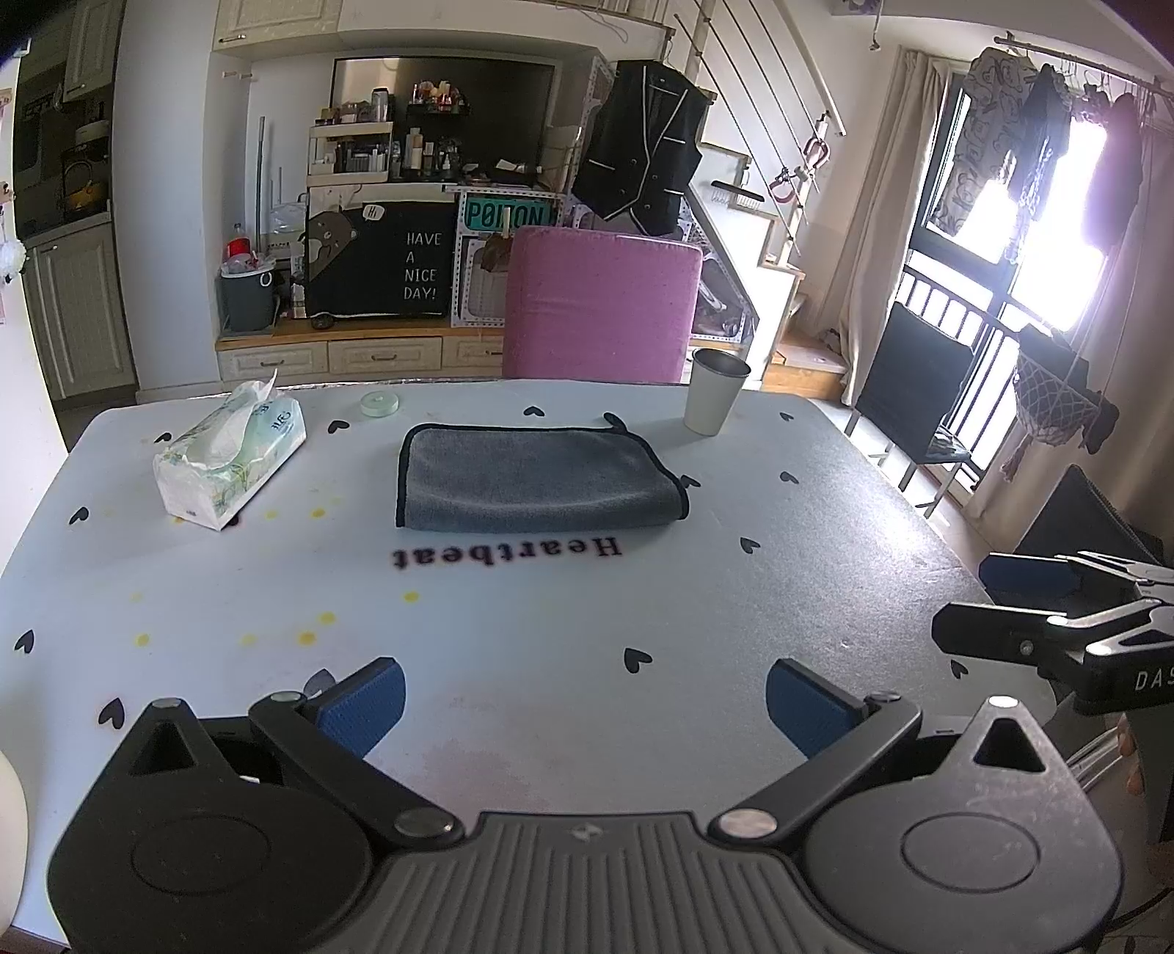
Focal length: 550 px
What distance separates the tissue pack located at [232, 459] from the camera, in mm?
466 mm

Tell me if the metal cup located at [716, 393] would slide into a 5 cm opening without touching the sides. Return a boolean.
False

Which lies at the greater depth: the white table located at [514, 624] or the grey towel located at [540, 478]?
The grey towel

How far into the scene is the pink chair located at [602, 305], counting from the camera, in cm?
196.8 cm

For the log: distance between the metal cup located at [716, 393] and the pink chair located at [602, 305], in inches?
56.6 in

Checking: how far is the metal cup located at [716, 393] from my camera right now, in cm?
70.7 cm

